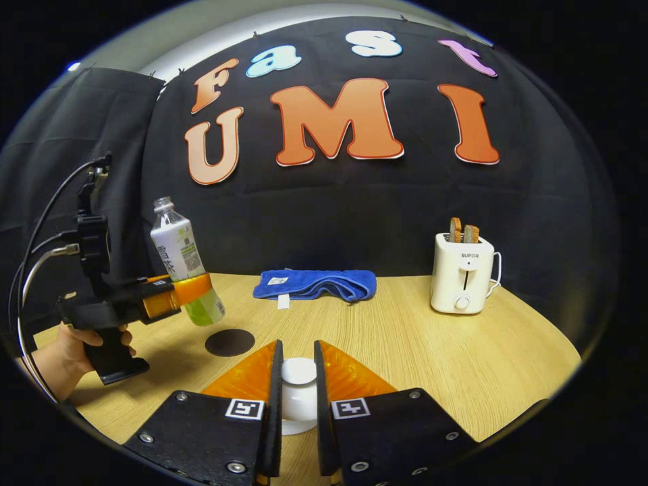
Question: Measured from the camera, is the folded blue towel located at x=314, y=283 farther than the cream toaster located at x=464, y=273? Reply YES or NO.
Answer: YES.

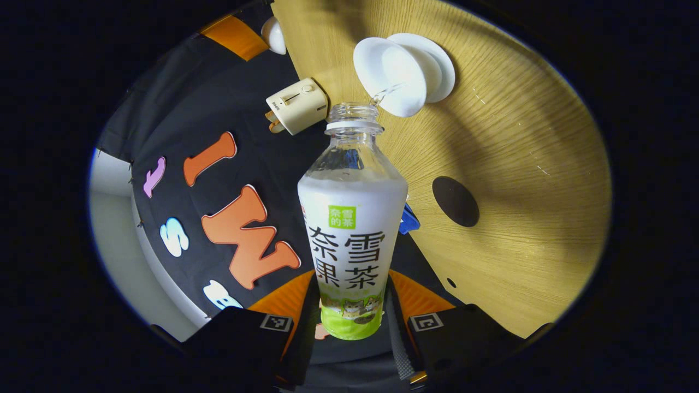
Question: Measured from the camera, is point x=278, y=124 farther than point x=398, y=298? Reply YES or NO.
Answer: YES.

